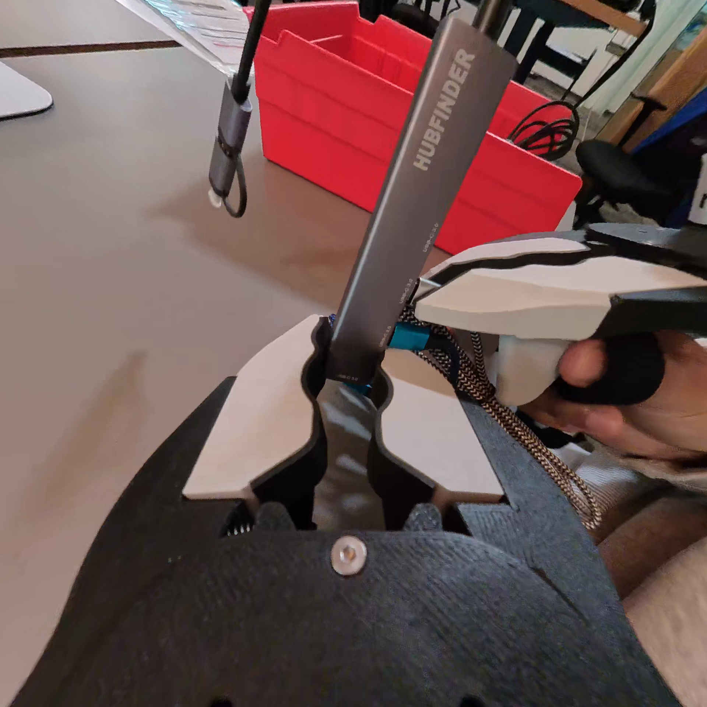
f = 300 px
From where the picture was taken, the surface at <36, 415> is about fourteen centimetres away.
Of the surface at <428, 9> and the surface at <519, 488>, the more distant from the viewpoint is the surface at <428, 9>.
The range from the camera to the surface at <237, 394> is nine centimetres.
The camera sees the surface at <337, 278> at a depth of twenty-four centimetres.
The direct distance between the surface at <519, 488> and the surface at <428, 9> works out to three hundred sixty-three centimetres.
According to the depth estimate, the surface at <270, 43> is twenty-three centimetres from the camera.
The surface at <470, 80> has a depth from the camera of seven centimetres.
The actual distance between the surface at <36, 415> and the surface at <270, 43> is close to twenty-nine centimetres.
